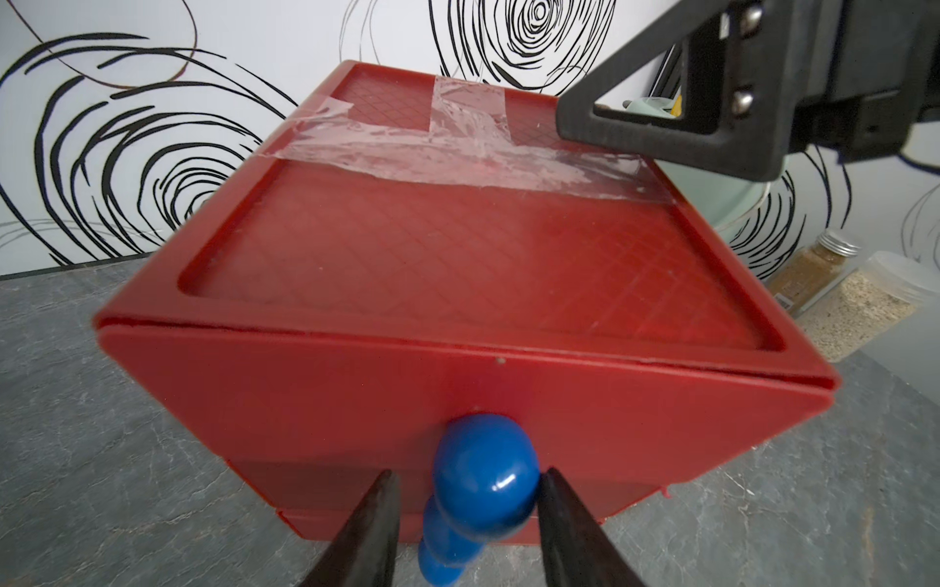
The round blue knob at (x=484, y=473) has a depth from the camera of eighty-one millimetres.
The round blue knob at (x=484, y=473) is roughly twenty-eight millimetres across.
